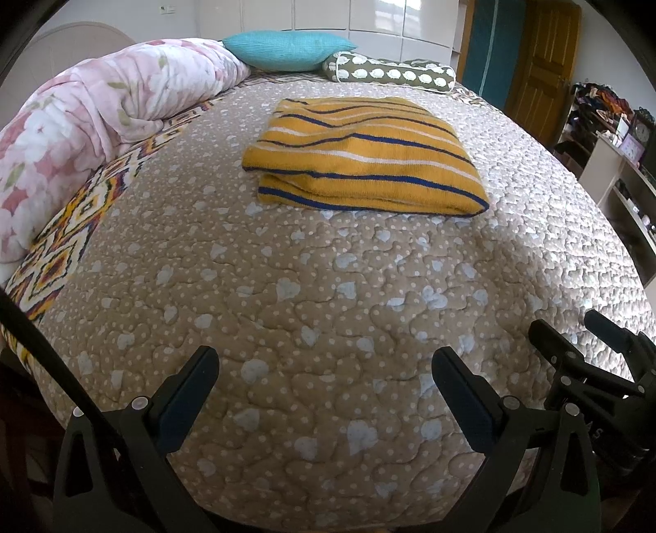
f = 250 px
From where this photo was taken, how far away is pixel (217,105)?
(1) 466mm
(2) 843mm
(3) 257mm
1
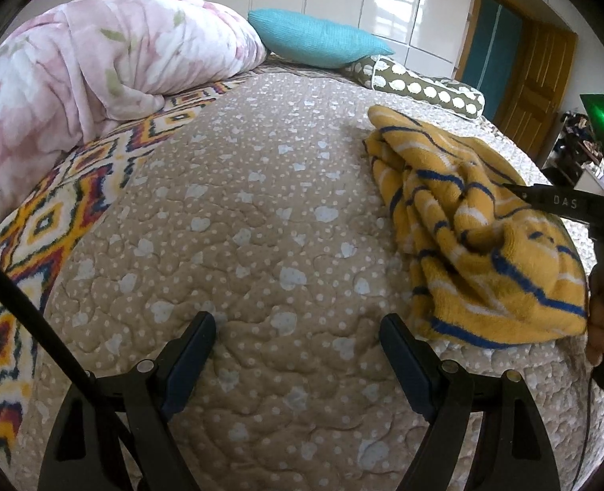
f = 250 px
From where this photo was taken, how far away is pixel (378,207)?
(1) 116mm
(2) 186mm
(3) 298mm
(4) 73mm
2
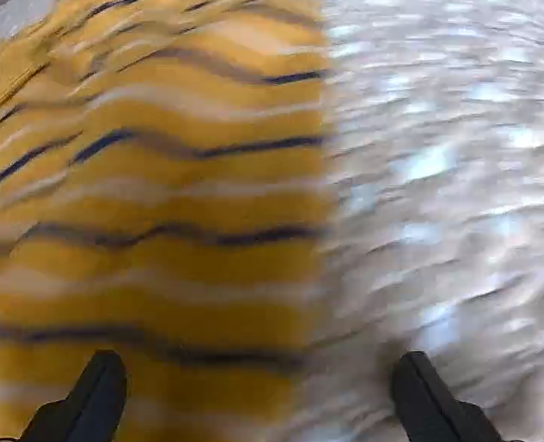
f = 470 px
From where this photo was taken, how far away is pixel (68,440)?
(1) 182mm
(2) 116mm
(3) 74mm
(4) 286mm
3
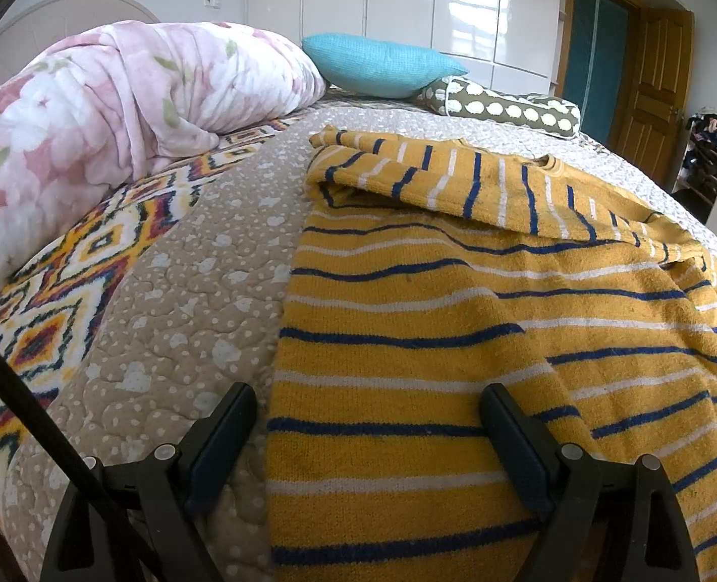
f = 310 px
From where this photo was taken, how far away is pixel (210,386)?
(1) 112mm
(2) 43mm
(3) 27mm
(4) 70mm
1
